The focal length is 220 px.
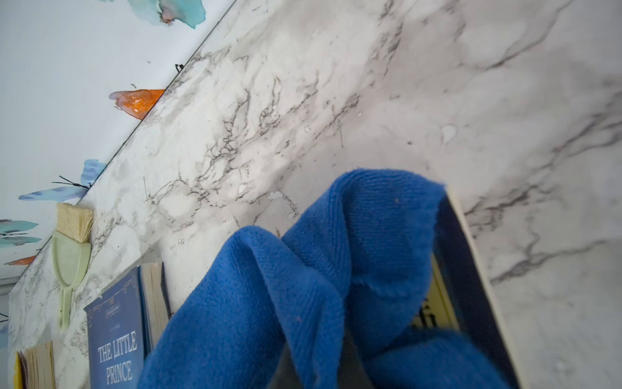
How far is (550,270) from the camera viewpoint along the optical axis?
0.08 m

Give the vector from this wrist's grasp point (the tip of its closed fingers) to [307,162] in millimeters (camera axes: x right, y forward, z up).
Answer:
(-3, 32, 67)

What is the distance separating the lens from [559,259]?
2.94 inches

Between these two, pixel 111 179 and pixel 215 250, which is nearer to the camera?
pixel 215 250

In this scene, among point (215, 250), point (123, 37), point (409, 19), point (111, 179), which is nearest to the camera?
point (409, 19)

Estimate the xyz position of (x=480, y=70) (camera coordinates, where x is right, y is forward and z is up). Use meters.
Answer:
(0.070, 0.090, 0.047)

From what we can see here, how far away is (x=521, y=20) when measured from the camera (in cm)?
8.4

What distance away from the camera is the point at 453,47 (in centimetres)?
9.5

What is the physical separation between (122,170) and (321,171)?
0.26m

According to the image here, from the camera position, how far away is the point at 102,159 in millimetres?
314

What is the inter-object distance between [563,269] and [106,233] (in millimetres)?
382

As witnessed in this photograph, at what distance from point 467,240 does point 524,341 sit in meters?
0.04

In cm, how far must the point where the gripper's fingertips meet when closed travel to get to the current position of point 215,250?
9.9

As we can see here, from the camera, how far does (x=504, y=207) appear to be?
8.3cm

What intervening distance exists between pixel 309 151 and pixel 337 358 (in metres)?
0.09

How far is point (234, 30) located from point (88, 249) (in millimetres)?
310

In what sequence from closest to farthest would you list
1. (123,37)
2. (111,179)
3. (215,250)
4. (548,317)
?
(548,317) → (215,250) → (123,37) → (111,179)

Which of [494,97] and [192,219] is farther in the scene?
[192,219]

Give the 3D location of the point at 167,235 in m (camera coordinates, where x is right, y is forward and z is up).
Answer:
(-0.129, 0.194, -0.035)

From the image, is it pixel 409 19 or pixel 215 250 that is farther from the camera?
pixel 215 250

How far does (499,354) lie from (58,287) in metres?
0.53

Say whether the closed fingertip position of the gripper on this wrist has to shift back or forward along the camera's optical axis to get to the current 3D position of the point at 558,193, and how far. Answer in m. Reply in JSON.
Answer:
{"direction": "back", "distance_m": 0.019}

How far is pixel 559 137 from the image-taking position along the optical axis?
0.08 m

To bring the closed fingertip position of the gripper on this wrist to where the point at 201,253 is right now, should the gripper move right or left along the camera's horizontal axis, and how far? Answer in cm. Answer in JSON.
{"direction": "left", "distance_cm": 8.6}

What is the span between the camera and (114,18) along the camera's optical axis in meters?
0.19

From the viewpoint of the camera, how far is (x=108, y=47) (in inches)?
7.96

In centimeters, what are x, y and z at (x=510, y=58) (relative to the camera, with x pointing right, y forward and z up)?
(7.8, 8.5, 5.0)
